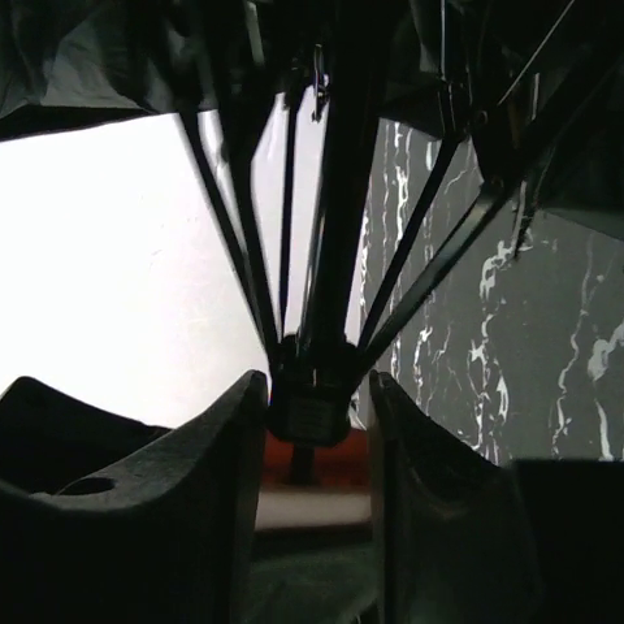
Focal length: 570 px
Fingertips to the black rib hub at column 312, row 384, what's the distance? 15 mm
